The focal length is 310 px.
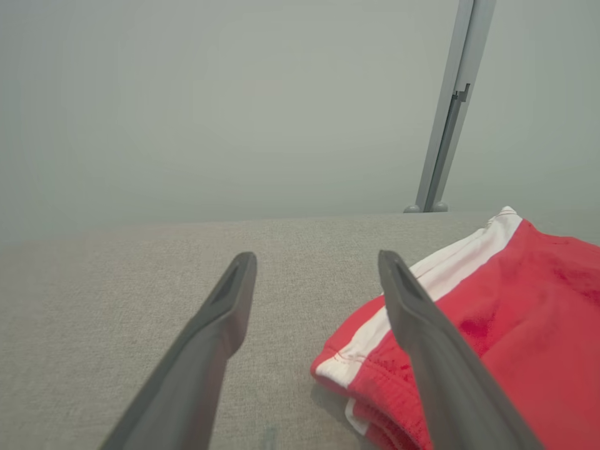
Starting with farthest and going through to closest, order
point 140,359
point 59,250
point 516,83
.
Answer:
point 516,83 → point 59,250 → point 140,359

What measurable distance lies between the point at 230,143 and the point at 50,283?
0.40 metres

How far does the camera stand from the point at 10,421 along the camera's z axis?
16.8 cm

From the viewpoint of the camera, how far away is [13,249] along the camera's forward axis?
1.107ft

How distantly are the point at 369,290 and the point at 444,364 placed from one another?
193mm

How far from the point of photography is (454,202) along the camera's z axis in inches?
28.95

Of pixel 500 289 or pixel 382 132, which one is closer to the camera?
pixel 500 289

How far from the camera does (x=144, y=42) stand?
51.4 centimetres

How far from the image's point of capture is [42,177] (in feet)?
1.93

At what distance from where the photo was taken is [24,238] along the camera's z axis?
2.089 ft

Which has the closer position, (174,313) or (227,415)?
(227,415)

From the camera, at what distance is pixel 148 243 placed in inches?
13.16

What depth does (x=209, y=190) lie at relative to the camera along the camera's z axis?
642 millimetres

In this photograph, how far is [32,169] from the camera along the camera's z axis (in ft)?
1.91

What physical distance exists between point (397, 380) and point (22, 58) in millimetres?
695

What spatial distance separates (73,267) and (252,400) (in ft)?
0.76

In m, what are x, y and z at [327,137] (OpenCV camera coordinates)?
(0.054, -0.176, 0.620)

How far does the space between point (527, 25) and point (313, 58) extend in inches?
16.86

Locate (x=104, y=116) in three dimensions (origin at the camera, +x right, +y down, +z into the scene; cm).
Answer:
(-34.1, -19.0, 55.6)

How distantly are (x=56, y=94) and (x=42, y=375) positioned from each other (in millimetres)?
521

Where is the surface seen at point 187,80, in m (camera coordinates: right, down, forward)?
(-0.194, -0.249, 0.547)

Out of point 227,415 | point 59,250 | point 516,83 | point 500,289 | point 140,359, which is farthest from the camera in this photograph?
point 516,83

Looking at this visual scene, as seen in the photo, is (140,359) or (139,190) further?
(139,190)
